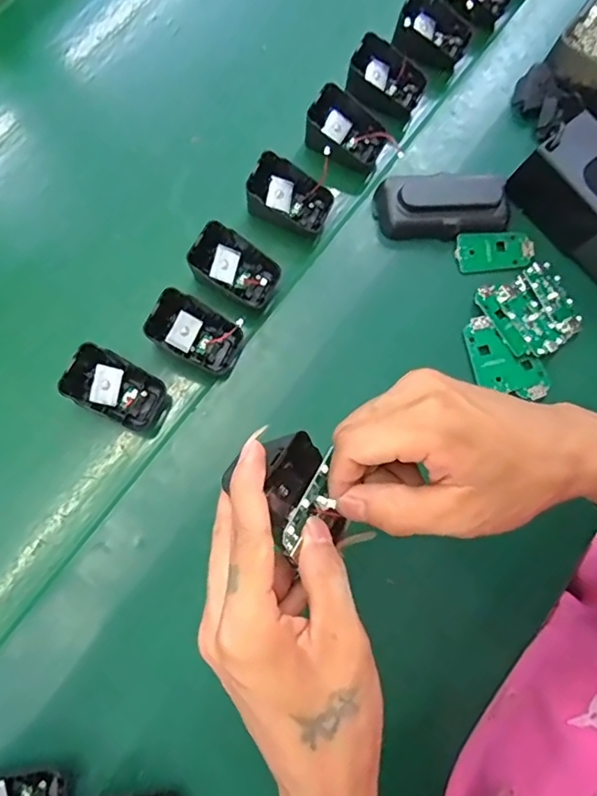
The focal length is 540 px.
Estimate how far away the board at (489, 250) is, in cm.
44.4
